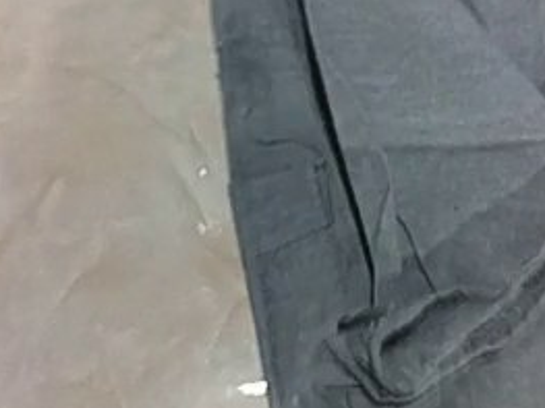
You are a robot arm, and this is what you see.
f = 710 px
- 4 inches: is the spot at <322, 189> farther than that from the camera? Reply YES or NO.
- YES
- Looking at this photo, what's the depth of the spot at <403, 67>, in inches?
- 9.2 inches
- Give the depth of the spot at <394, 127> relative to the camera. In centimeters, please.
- 23.0 centimeters
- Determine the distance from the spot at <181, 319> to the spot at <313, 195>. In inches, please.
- 2.6 inches
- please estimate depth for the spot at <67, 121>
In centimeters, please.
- 27.6 centimeters
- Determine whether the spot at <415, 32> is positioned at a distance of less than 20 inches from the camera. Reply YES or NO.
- YES
